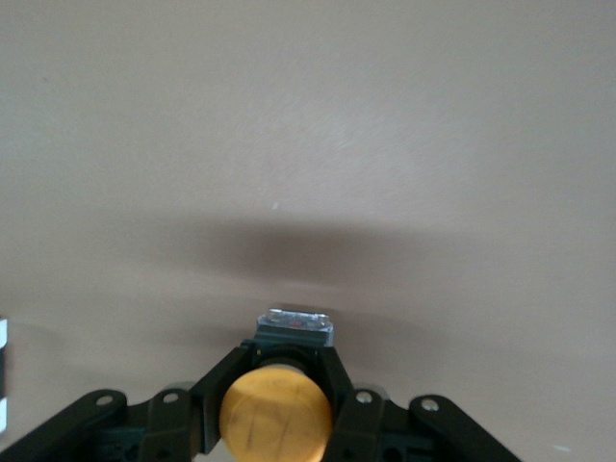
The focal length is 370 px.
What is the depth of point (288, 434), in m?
0.113
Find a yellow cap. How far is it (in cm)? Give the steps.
Pixel: (274, 411)
Edge pixels: (220, 414), (331, 414)
Span in pixels = 331 - 220 = 111 px
True span ~ 3.2 cm
Depth = focal length * true span / span in pixels = 370 * 3.2 / 111 = 10.7 cm
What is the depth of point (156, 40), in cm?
21.1
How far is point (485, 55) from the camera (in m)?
0.205
